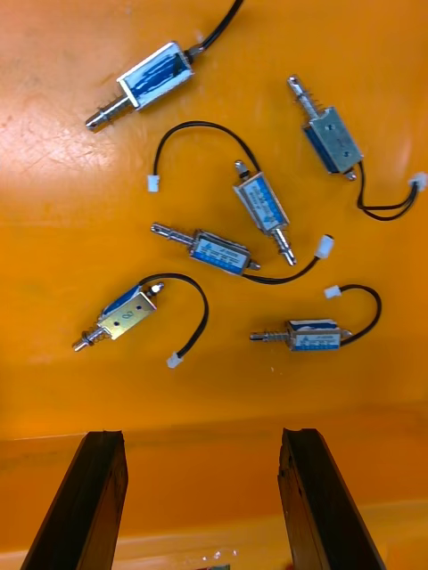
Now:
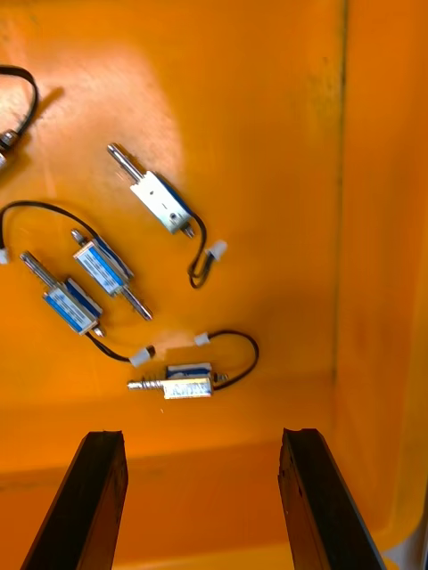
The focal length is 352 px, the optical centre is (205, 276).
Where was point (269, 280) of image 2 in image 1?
[404, 235]
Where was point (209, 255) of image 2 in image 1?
[414, 185]
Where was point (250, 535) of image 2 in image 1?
[385, 490]
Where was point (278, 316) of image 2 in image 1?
[404, 274]
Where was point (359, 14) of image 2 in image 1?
out of view
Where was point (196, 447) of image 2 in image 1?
[299, 410]
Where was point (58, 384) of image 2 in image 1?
[175, 333]
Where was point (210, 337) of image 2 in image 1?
[342, 289]
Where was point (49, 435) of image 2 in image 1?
[152, 392]
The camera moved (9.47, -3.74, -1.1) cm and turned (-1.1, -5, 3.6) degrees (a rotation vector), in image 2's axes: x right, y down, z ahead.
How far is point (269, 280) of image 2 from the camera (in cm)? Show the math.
In image 1: (404, 235)
Lens distortion: small
With the camera's turn undone = (404, 235) rotated by (1.1, 5, -3.6) degrees = (444, 211)
Disparity in x = 444 - 269 = 175 px
Pixels from centre = 444 - 205 = 239 px
Depth = (focal length * move right - pixels from centre * move ahead) / disparity = (352 * 9.47 - 239 * (-1.1)) / 175 = (3333.44 - (-262.9)) / 175 = 3596.34 / 175 = 20.6 cm
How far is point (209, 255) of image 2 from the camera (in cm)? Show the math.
In image 1: (414, 185)
Lens distortion: small
With the camera's turn undone = (414, 185) rotated by (1.1, 5, -3.6) degrees = (452, 157)
Disparity in x = 452 - 209 = 243 px
Pixels from centre = 452 - 205 = 247 px
Depth = (focal length * move right - pixels from centre * move ahead) / disparity = (352 * 9.47 - 247 * (-1.1)) / 243 = (3333.44 - (-271.7)) / 243 = 3605.14 / 243 = 14.8 cm
